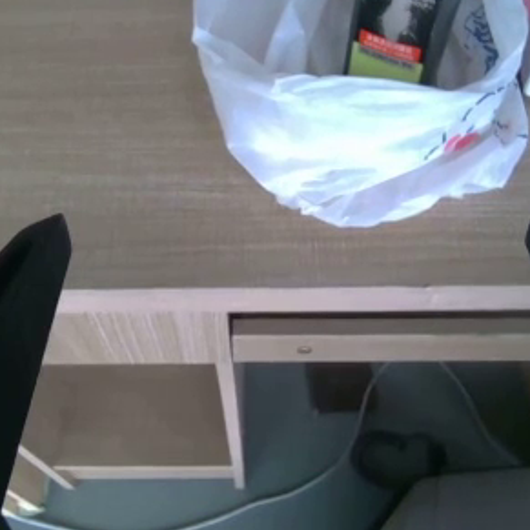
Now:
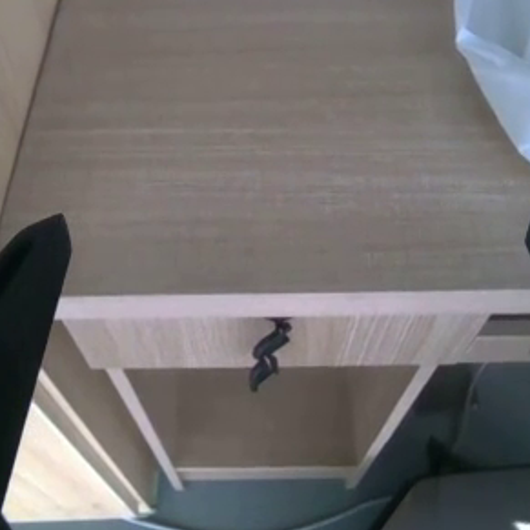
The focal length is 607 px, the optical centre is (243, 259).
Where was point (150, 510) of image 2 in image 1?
[37, 509]
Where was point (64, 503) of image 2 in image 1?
out of view
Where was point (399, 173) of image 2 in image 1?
[130, 172]
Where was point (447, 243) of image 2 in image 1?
[153, 241]
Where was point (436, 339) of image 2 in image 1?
[189, 338]
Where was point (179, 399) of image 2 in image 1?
[65, 398]
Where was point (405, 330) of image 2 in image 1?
[153, 328]
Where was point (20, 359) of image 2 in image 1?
on the gripper
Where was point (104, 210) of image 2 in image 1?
out of view
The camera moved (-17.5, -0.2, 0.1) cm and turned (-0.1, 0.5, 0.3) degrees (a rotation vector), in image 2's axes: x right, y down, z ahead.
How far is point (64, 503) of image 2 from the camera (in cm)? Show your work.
In image 1: out of view, so can't triangulate
Depth ≈ 76.1 cm
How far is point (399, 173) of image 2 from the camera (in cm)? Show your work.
In image 1: (130, 172)
Lens distortion: small
With the camera's turn undone = (130, 172) rotated by (0.1, -0.5, -0.3) degrees = (124, 171)
Shift in x = 124 − 399 = -275 px
Pixels from centre = 124 − 243 = -119 px
Depth = (focal length × move right − pixels from centre × move ahead) ÷ shift = (607 × (-17.5) − (-119) × 0.1) ÷ (-275) = (-10622.5 − (-11.9)) ÷ (-275) = -10610.6 ÷ (-275) = 38.6 cm
